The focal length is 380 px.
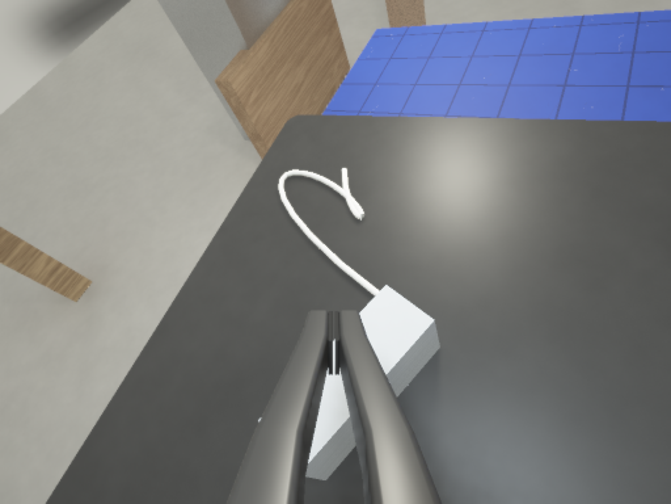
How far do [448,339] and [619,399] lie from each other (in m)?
0.104

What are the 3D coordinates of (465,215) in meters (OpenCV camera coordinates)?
(0.114, -0.032, 0.333)

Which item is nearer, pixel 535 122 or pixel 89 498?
pixel 89 498

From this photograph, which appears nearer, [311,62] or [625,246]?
[625,246]

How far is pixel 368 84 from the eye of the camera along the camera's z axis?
0.486 meters

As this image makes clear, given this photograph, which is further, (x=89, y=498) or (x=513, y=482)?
(x=89, y=498)

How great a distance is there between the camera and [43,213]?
2355 millimetres

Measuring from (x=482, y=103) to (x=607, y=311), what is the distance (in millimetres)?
250

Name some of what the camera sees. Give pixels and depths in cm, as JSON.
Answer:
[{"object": "block", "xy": [401, 361], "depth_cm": 23.6}]

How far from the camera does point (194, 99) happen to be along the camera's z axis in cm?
258.5

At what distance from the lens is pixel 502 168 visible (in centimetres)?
34.9

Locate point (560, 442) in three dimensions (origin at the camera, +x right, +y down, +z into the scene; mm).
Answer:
(134, 114, 227)

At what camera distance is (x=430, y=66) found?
1.539 feet

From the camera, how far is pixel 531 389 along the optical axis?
0.247 metres

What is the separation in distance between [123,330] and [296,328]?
1.603 m

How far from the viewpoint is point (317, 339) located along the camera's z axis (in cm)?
13.5

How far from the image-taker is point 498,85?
0.414 metres

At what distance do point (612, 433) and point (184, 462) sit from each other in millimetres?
289
